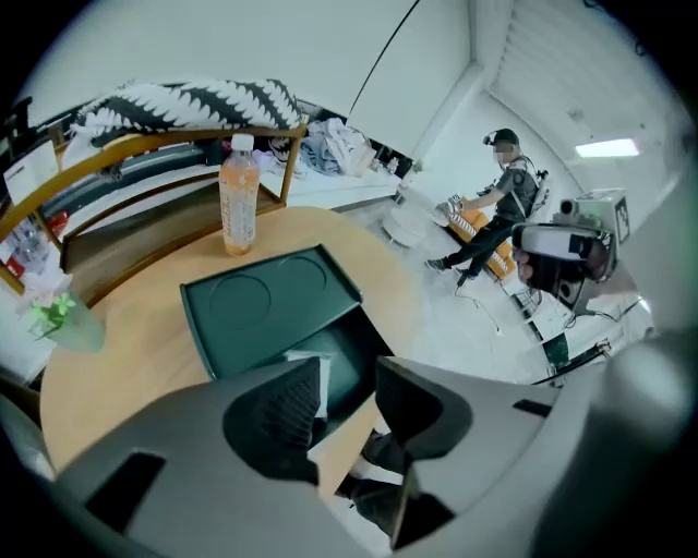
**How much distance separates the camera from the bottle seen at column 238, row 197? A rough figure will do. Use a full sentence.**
In this image, the depth of the bottle seen at column 238, row 197 is roughly 22 centimeters.

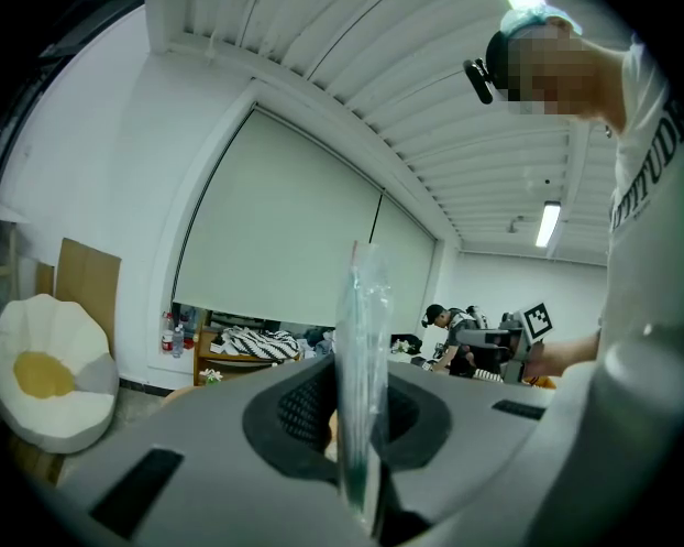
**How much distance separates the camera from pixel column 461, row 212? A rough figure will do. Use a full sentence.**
In this image, the depth of pixel column 461, row 212 is roughly 246 centimeters.

